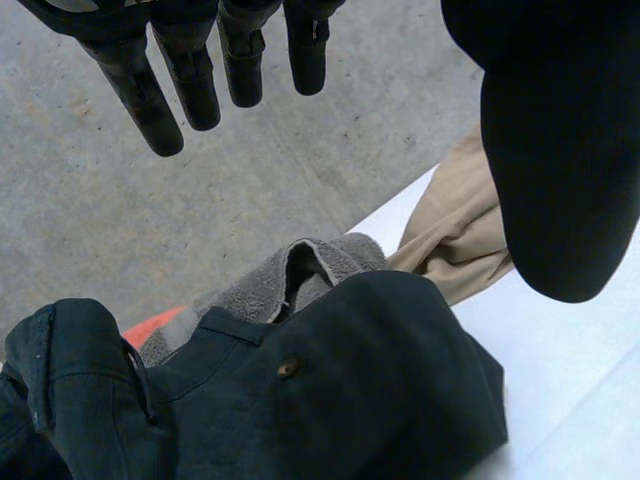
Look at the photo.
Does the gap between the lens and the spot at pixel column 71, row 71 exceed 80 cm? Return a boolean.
false
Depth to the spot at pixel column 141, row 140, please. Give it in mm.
about 618 mm
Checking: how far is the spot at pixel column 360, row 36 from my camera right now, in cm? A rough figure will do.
about 71 cm
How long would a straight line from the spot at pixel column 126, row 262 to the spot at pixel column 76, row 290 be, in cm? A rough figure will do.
about 9 cm
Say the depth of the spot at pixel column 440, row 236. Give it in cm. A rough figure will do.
about 39 cm
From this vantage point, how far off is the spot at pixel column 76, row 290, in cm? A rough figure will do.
about 62 cm
